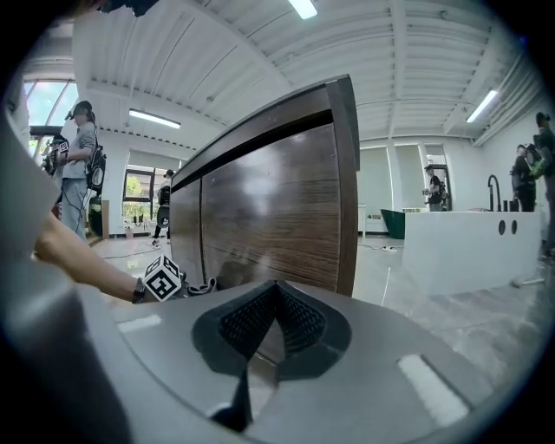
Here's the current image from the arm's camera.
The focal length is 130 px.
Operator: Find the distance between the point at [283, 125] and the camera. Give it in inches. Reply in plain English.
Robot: Relative to the camera, the point at [283, 125] sits at a depth of 7.5 in.
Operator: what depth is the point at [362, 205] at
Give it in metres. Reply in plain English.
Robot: The range from the camera to the point at [362, 205] is 2.920 m.
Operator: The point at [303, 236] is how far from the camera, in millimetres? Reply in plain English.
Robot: The z-distance from the camera to the point at [303, 236] is 177 mm.
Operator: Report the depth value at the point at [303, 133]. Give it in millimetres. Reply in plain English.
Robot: From the viewpoint of this photo, the point at [303, 133] is 173 mm away.
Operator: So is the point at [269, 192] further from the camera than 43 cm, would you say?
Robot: no
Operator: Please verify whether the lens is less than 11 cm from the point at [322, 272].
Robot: no
